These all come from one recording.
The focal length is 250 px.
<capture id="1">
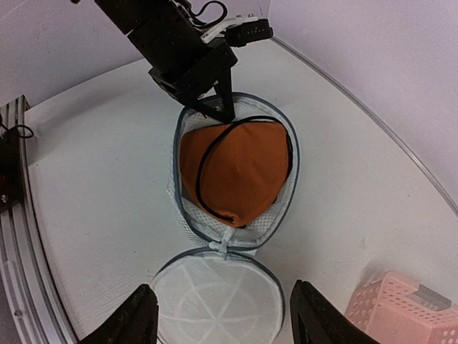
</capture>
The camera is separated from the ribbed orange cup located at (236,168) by 27.4 cm.
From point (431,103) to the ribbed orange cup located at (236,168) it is 48.8 cm.
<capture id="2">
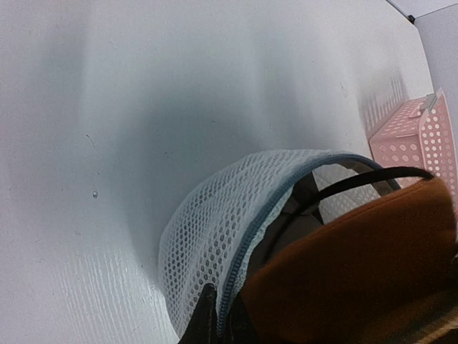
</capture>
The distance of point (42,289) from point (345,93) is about 38.0 cm.
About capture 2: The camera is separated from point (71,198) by 15.3 cm.
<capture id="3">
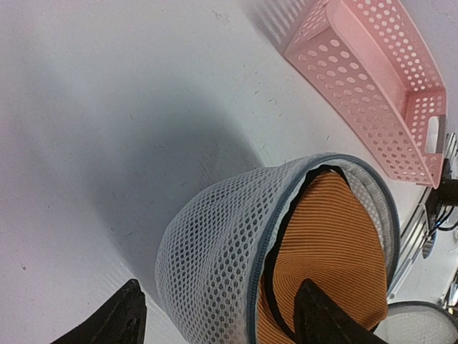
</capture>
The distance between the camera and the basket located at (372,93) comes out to 20.5 cm.
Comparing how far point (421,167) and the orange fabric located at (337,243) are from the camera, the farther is point (421,167).
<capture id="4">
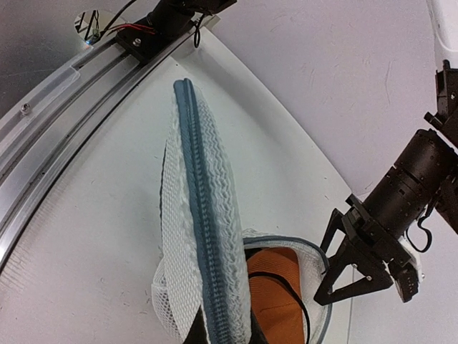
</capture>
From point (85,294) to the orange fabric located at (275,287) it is 18.8 cm.
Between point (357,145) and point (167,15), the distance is 63.2 cm.
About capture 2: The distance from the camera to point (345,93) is 27.8 cm.
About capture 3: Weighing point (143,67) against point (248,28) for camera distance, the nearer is point (143,67).
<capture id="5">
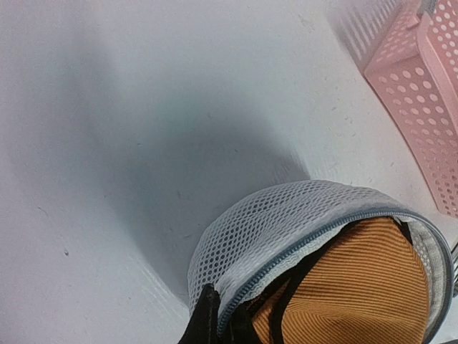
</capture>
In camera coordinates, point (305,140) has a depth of 20.5 cm.
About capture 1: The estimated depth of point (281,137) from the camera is 27.2 cm.
